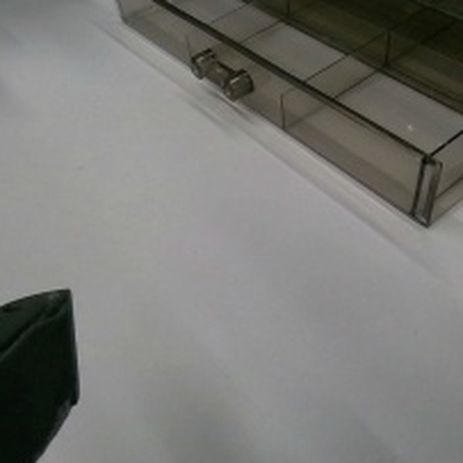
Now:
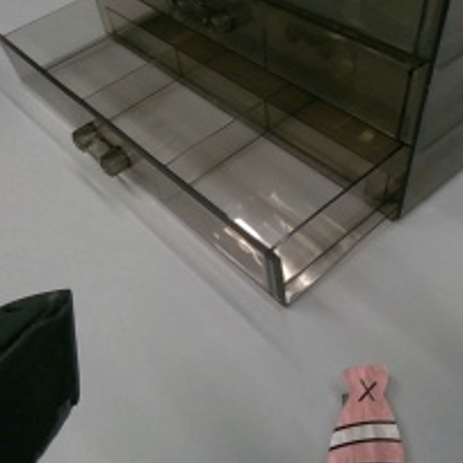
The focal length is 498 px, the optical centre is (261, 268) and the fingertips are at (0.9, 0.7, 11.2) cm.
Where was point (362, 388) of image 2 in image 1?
out of view
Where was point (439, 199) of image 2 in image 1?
out of view
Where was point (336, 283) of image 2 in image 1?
out of view
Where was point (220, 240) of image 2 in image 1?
[350, 165]
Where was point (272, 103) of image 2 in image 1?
[398, 32]
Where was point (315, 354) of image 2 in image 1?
out of view
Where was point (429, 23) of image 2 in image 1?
out of view
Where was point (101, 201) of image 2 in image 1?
[218, 128]
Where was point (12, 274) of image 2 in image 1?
[135, 192]
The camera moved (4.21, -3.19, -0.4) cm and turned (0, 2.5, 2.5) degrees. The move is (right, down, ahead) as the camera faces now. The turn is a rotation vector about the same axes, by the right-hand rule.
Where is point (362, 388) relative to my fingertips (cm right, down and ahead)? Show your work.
In image 1: out of view, so can't triangulate
Estimated depth ≈ 15.9 cm
Right of the camera = (x - centre x) * depth / focal length = (362 - 261) * 15.9 / 498 = 3.2 cm
Down from the camera = (y - centre y) * depth / focal length = (388 - 268) * 15.9 / 498 = 3.8 cm
From the fingertips = (right, down, depth) - fingertips = (3.2, 3.8, 15.9) - (0.9, 0.7, 11.2) = (2.3, 3.1, 4.7) cm
Between the fingers? no
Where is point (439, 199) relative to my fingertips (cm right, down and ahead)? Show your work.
In image 1: out of view, so can't triangulate
Estimated depth ≈ 21.5 cm
Right of the camera = (x - centre x) * depth / focal length = (439 - 261) * 21.5 / 498 = 7.7 cm
Down from the camera = (y - centre y) * depth / focal length = (199 - 268) * 21.5 / 498 = -3.0 cm
From the fingertips = (right, down, depth) - fingertips = (7.7, -3.0, 21.5) - (0.9, 0.7, 11.2) = (6.8, -3.7, 10.3) cm
Between the fingers? no
